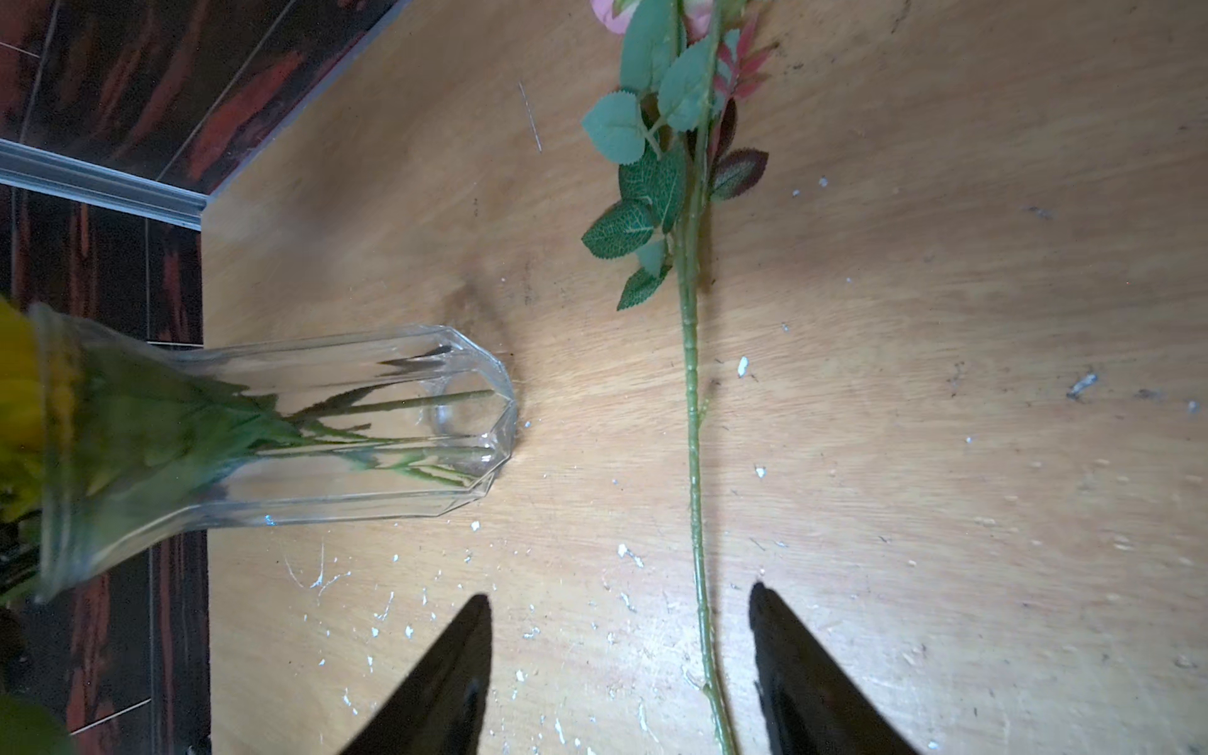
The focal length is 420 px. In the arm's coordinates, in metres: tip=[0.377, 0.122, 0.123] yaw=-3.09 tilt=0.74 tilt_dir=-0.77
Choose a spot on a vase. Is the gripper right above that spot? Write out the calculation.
Vase: at (337, 428)
Where the gripper would land: (746, 507)
Error right in the image ≈ -0.160 m
Error up in the image ≈ 0.032 m
Image right, in the arm's axes = (cos(yaw), sin(yaw)) = (cos(-3.09), sin(-3.09)) = (-0.999, -0.052)
Image up, in the arm's axes = (-sin(yaw), cos(yaw)) = (0.052, -0.999)
Move = error right · image right + error up · image up = -0.160 · (-0.999, -0.052) + 0.032 · (0.052, -0.999) = (0.162, -0.024) m
Goal = tip + move = (0.377, 0.122) + (0.162, -0.024) = (0.539, 0.098) m
Length of the move = √(0.162² + (-0.024)²) = 0.164 m
Lined up (within 0.02 m)? 0.164 ≥ 0.02, so no
